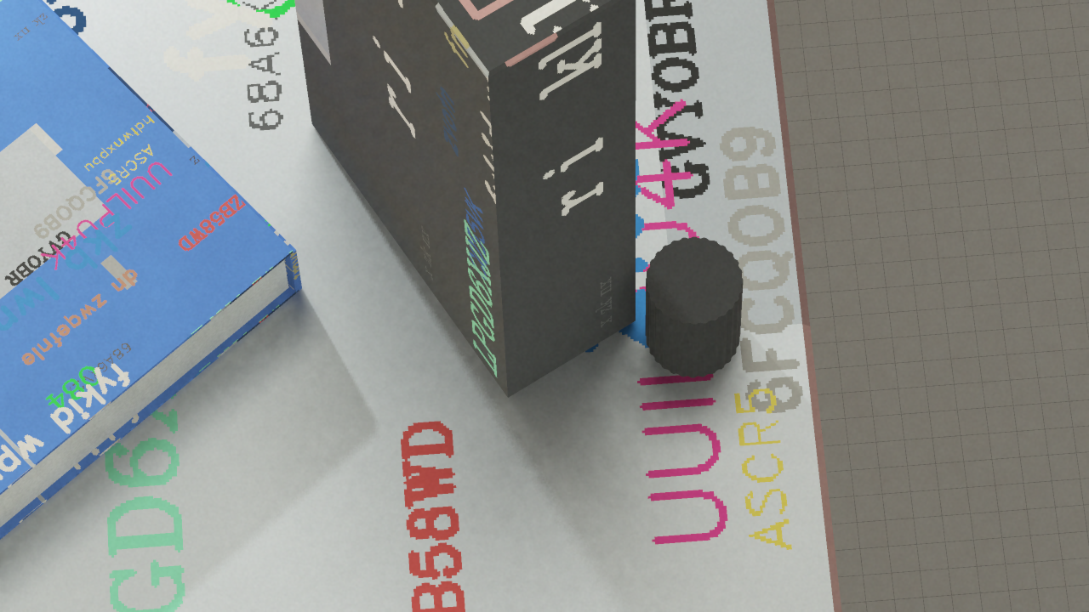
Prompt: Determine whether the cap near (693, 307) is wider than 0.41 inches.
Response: Yes

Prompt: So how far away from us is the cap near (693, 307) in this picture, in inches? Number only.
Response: 41.7

